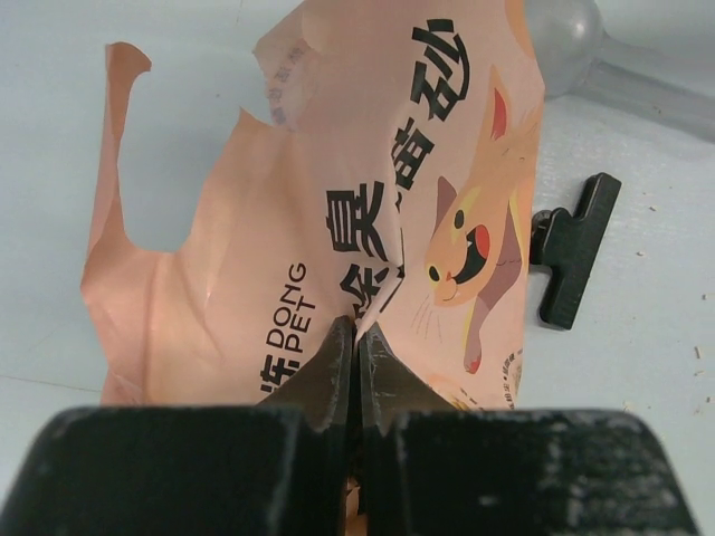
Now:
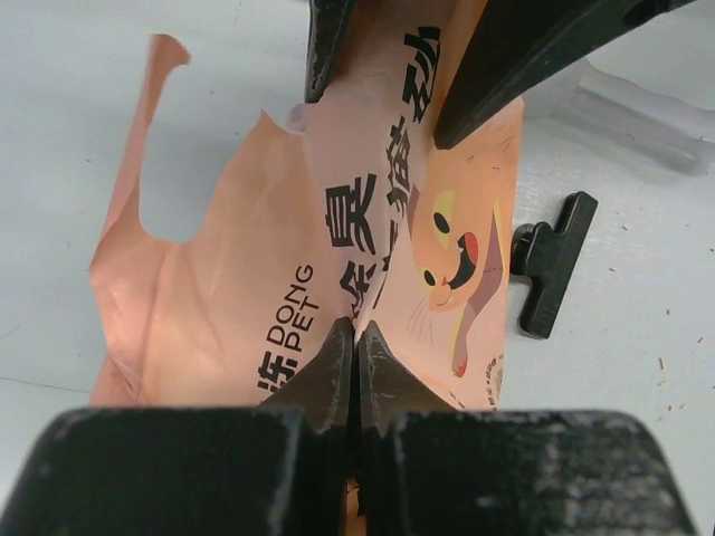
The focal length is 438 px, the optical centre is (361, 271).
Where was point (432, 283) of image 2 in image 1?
[437, 278]
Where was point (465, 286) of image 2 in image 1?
[473, 280]
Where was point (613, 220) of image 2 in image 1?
[640, 201]
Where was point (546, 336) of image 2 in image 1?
[569, 327]
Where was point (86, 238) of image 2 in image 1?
hidden
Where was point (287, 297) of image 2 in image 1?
[283, 298]
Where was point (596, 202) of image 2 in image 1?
[619, 183]
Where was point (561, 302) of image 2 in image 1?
[583, 290]
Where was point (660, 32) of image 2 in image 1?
out of view
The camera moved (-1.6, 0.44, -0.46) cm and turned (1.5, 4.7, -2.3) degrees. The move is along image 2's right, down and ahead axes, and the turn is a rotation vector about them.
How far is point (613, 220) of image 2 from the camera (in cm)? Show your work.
In image 1: (640, 201)
Lens distortion: small
With the camera's turn undone = (640, 201) rotated by (-1.5, -4.7, 2.3) degrees = (593, 226)
Disparity in x = 593 - 613 = -20 px
Pixels from centre = 593 - 361 = 232 px
Depth = (focal length * move right - pixels from centre * move ahead) / disparity = (438 * (-1.6) - 232 * (-0.46)) / (-20) = (-700.8 - (-106.72)) / (-20) = -594.08 / (-20) = 29.7 cm
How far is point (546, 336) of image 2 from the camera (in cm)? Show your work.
In image 1: (569, 327)
Lens distortion: small
With the camera's turn undone = (569, 327) rotated by (-1.5, -4.7, 2.3) degrees = (525, 344)
Disparity in x = 525 - 546 = -21 px
Pixels from centre = 525 - 361 = 164 px
Depth = (focal length * move right - pixels from centre * move ahead) / disparity = (438 * (-1.6) - 164 * (-0.46)) / (-21) = (-700.8 - (-75.44)) / (-21) = -625.36 / (-21) = 29.8 cm
